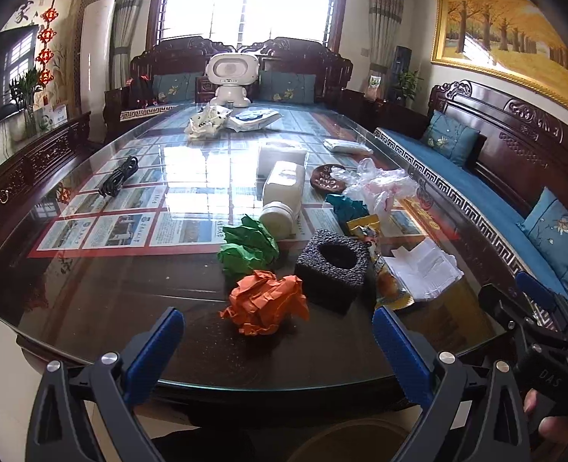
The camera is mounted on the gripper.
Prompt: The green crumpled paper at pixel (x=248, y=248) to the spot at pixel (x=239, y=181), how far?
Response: 19.2 centimeters.

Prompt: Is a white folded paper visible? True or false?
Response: True.

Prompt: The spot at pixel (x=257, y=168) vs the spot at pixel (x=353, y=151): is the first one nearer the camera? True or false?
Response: True.

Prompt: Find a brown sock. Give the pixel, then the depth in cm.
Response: There isn't a brown sock in this view.

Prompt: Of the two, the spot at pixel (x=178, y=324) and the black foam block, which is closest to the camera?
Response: The spot at pixel (x=178, y=324).

